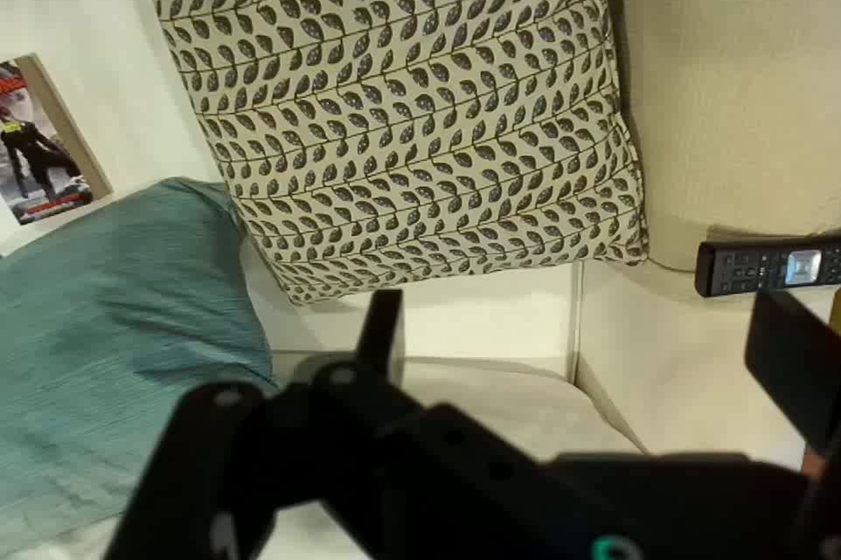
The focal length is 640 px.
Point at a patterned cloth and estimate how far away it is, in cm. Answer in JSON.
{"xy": [395, 54], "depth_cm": 55.9}
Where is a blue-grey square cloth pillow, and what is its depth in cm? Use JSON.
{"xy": [115, 321], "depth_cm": 66.9}
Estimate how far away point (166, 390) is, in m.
0.642
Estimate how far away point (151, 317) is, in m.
0.677
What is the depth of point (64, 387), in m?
0.642
